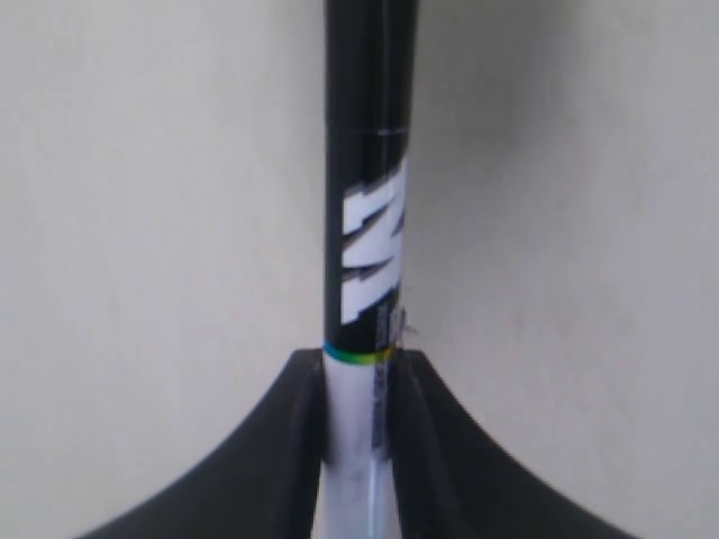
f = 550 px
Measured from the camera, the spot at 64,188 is 14.7 centimeters away.
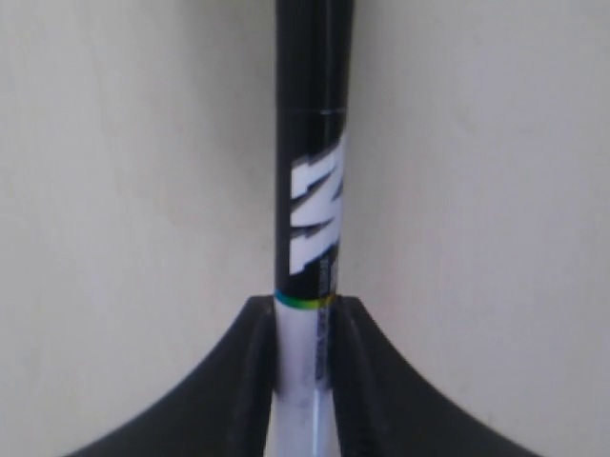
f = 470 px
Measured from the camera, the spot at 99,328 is 17.3 centimeters away.
